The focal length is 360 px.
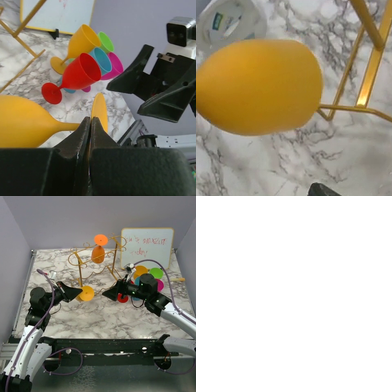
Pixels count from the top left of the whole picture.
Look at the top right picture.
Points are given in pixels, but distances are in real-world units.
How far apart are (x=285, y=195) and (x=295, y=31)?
242 millimetres

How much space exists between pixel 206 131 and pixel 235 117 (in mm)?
303

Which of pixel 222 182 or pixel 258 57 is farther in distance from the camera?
pixel 222 182

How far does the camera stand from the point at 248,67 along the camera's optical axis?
0.253m

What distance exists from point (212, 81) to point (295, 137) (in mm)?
231

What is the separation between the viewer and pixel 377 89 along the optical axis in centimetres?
43.8

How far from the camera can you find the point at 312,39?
0.521 meters

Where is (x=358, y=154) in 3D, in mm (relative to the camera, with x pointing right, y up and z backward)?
(69, -62, -410)

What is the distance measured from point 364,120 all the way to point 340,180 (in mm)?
74

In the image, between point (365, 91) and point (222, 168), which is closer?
point (365, 91)

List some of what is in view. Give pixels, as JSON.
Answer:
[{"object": "yellow glass", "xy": [248, 87]}, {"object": "white tape roll", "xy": [230, 18]}]

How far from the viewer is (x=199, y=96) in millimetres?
240

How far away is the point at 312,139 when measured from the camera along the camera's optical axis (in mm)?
445

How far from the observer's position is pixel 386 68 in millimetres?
446

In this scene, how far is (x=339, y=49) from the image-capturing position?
1.607 feet

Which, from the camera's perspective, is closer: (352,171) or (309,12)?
(352,171)

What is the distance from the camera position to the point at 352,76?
18.14 inches

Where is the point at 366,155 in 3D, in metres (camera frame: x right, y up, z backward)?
(0.077, -0.062, -0.405)
